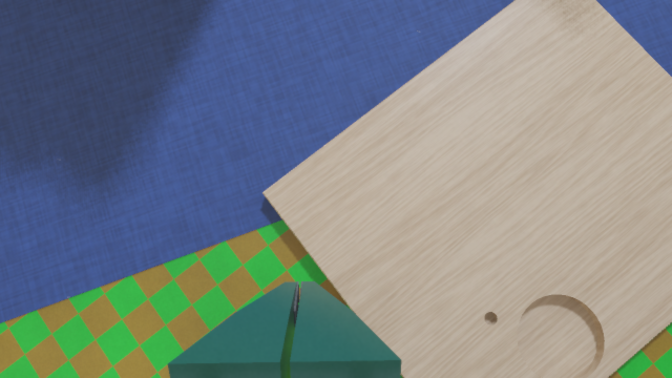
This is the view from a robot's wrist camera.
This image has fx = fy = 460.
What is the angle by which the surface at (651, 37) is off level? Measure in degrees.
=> 0
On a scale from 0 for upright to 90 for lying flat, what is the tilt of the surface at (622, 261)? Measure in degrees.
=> 90
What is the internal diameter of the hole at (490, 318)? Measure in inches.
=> 0.2
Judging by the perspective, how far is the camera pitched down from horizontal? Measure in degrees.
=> 80
